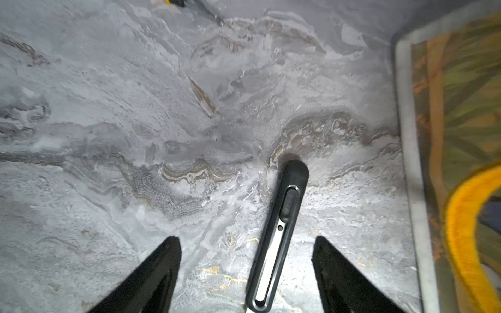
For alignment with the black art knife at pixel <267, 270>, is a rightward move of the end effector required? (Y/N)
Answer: Y
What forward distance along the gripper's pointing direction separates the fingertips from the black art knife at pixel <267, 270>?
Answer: around 0.045 m
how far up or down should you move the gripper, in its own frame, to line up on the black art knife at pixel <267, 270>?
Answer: down by 0.097 m
